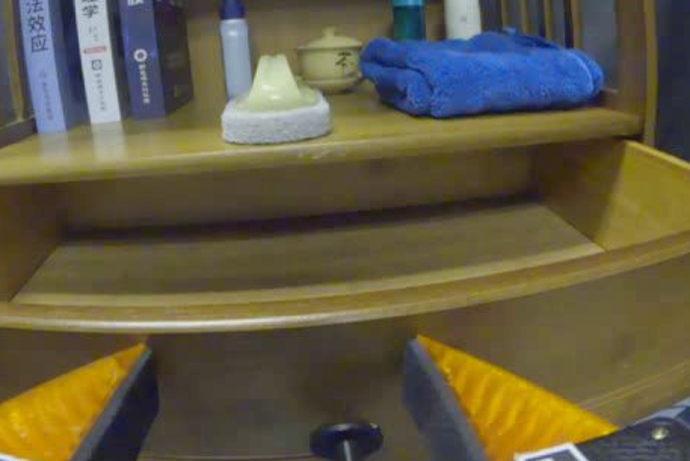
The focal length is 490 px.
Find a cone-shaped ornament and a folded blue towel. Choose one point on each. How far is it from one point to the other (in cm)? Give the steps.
Cone-shaped ornament: at (277, 105), depth ≈ 32.2 cm
Folded blue towel: at (482, 71), depth ≈ 34.9 cm
Offset in the image plane ≈ 15.9 cm
Depth offset = 34.9 − 32.2 = 2.7 cm
Distance = √(offset in the image plane² + depth offset²) = √(15.9² + 2.7²) = 16.1 cm
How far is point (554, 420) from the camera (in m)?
0.085
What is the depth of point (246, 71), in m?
0.564
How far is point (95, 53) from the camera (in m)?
0.481
